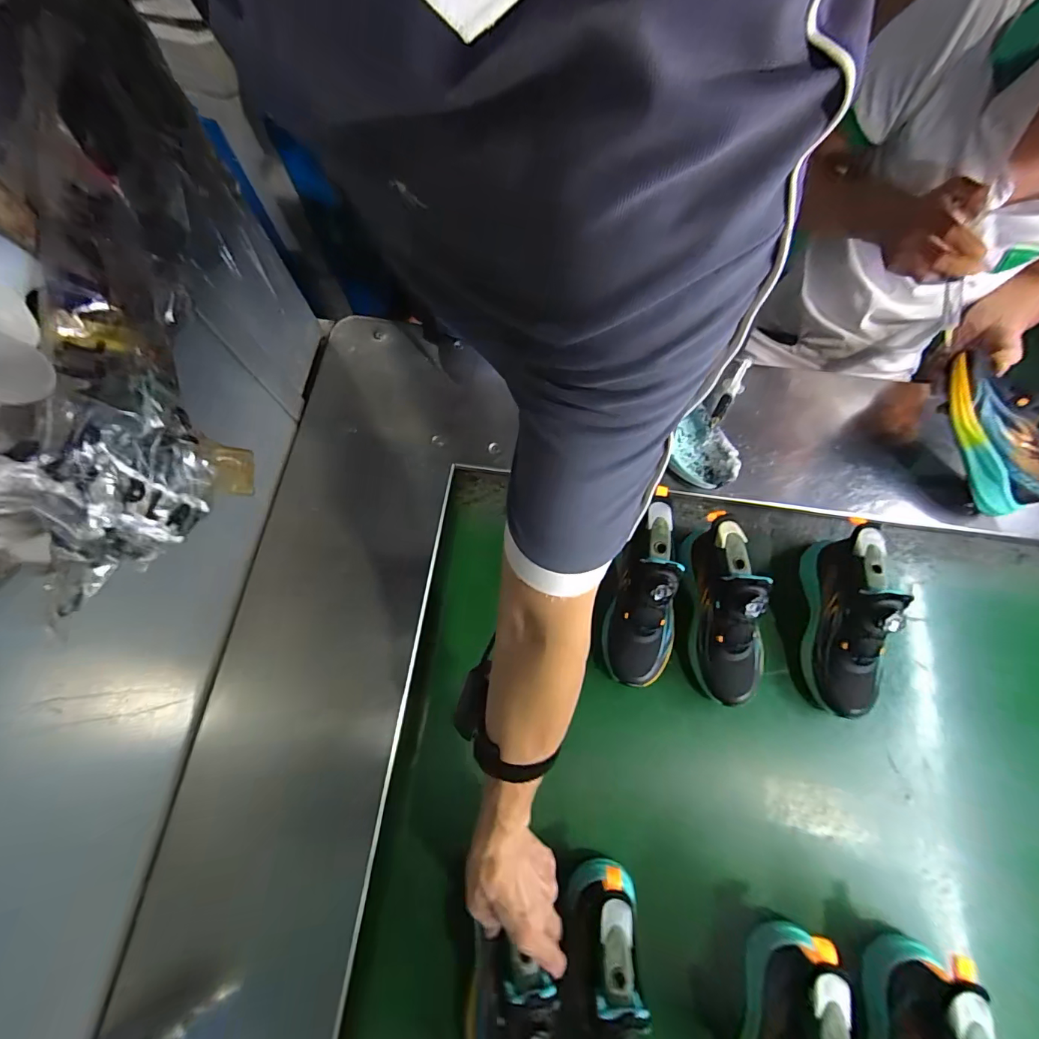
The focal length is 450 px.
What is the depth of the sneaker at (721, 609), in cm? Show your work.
Edge pixels: (723, 513), (734, 706)
Actual span parallel to the image plane ~ 24.7 cm
Span in pixels = sqrt((734 - 723)**2 + (706 - 513)**2) = 193 px
Distance = focal length * actual span / span in pixels = 450 * 24.7 / 193 = 57.6 cm
